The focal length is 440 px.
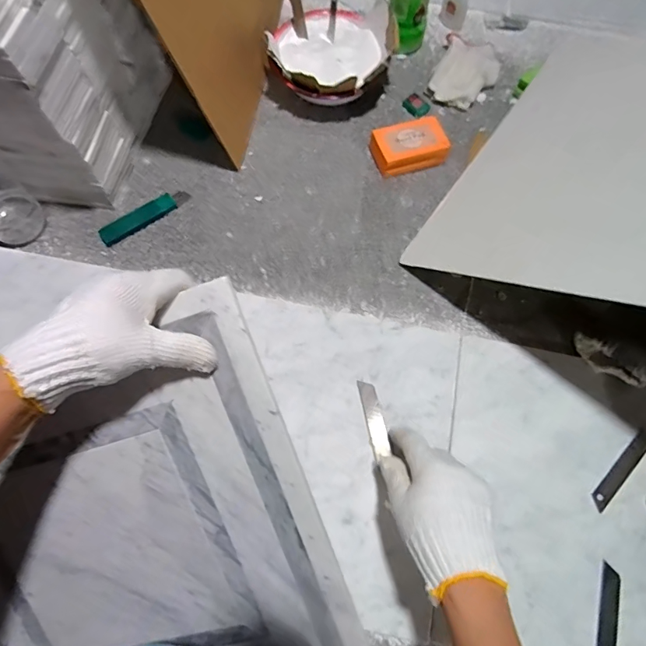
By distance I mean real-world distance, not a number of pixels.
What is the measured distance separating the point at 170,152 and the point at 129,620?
0.561m

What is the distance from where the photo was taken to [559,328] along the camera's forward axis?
518 mm

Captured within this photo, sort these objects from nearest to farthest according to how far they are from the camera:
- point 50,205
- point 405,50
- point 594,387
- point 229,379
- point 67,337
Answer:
point 67,337, point 229,379, point 594,387, point 50,205, point 405,50

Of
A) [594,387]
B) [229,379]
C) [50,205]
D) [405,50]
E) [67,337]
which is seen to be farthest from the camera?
[405,50]

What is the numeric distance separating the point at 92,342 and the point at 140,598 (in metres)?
0.277

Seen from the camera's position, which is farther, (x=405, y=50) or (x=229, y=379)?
(x=405, y=50)

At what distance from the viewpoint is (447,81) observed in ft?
2.138

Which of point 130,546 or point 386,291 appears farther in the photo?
point 386,291

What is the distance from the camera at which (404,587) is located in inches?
16.57

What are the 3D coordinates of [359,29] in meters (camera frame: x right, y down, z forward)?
(0.052, -0.426, 0.640)

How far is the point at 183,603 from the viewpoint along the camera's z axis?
41.0cm

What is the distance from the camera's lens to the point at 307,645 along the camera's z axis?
405 mm

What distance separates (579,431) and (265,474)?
0.335 metres

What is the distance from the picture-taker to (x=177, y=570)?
402 mm

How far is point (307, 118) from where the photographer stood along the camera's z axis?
64.2 cm

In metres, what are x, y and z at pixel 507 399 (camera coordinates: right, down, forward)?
(0.198, 0.083, 0.476)

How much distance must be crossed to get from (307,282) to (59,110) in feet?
1.016

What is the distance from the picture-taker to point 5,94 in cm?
41.0

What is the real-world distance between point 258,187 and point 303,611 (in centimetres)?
48.6

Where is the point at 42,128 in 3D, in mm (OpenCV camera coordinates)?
(-279, -193, 439)

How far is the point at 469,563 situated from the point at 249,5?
27.73 inches

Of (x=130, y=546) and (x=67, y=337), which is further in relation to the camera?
(x=130, y=546)

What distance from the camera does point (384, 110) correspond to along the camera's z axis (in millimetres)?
654
